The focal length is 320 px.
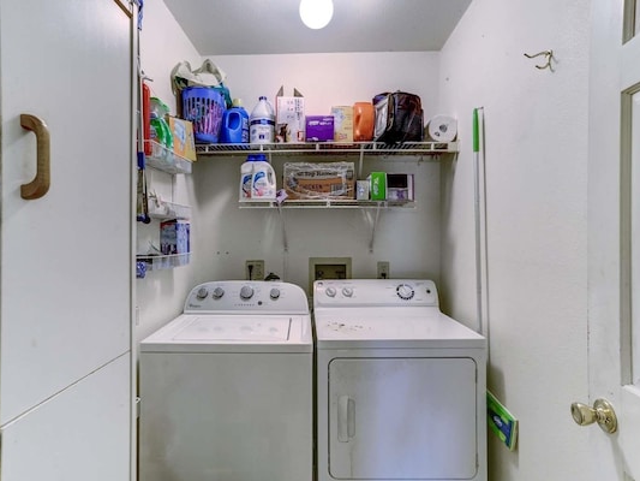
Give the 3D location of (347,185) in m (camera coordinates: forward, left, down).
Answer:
(1.93, -0.16, -0.33)

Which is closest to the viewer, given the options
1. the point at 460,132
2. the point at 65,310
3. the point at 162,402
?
the point at 65,310

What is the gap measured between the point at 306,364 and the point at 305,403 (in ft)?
0.51

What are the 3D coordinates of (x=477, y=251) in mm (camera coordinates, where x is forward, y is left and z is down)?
(1582, -759, 55)

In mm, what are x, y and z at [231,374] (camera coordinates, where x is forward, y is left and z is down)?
(1304, 368, 551)

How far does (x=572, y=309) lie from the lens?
1.01m

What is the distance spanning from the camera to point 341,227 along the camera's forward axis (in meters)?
2.12

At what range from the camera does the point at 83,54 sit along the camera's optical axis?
27.6 inches

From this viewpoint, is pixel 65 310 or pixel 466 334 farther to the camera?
pixel 466 334

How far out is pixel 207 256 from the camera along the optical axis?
208 centimetres

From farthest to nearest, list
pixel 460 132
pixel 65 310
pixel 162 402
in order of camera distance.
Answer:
pixel 460 132
pixel 162 402
pixel 65 310

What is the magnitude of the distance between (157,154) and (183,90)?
628mm

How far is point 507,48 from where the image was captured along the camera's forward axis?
135 centimetres

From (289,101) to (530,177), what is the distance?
131 centimetres

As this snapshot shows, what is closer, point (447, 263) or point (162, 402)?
point (162, 402)

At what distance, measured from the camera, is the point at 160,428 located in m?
1.30

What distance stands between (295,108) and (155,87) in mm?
751

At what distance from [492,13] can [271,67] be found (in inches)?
50.0

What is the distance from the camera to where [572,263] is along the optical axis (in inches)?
39.8

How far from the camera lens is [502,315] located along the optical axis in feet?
4.61

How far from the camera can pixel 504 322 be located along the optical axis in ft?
4.54

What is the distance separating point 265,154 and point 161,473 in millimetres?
1677

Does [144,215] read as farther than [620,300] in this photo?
Yes
